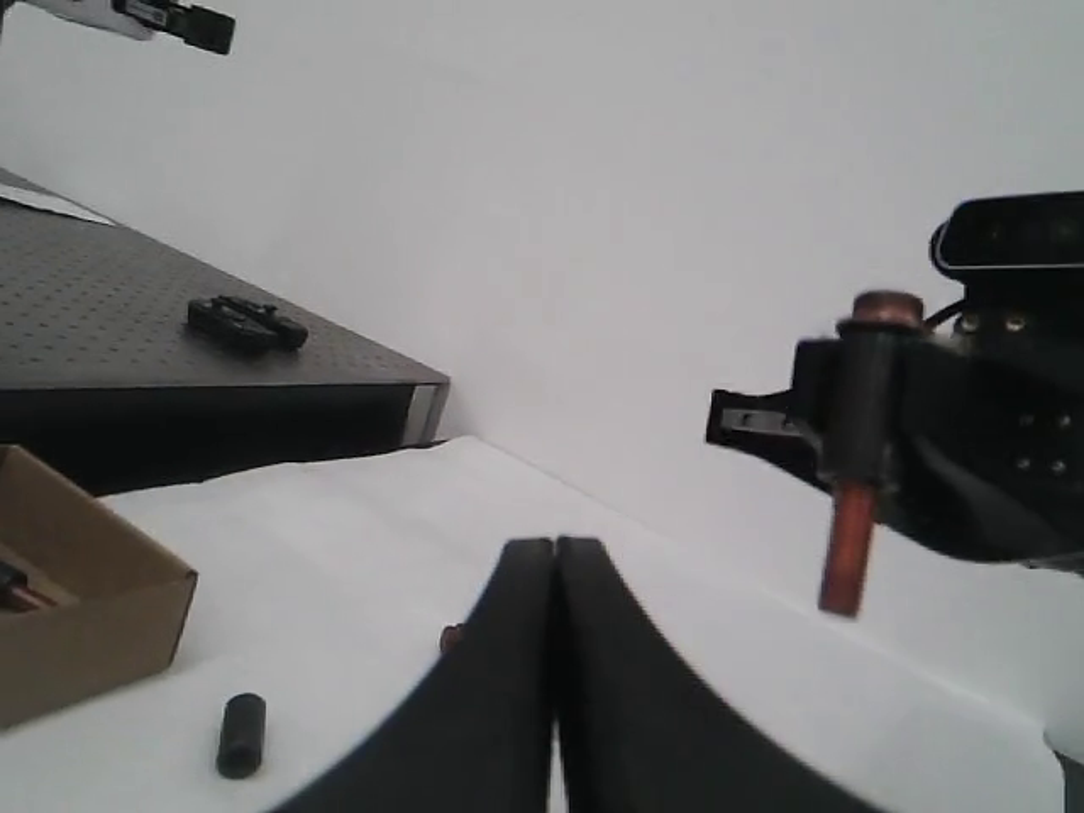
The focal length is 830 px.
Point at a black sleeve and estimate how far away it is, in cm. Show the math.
Location: (243, 735)
Opposite edges: (221, 733), (265, 740)
Size in pixels = √((265 - 221)² + (740 - 733)²) = 45 px
Actual size ≈ 1.8 cm
Distance from the camera = focal length · actual size / size in pixels = 830 · 1.8 / 45 = 33.2 cm
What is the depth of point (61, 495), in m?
0.437
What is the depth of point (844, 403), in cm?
19.2
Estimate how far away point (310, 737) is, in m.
0.390
